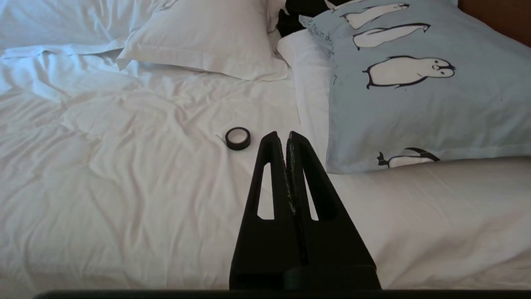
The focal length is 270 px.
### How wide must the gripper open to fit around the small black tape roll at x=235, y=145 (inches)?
About 2 inches.

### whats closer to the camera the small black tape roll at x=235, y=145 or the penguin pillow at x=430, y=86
It's the penguin pillow.

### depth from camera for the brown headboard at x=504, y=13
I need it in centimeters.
Looks like 56 centimeters.

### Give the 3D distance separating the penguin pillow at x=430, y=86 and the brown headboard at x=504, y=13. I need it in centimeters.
Around 39 centimeters.

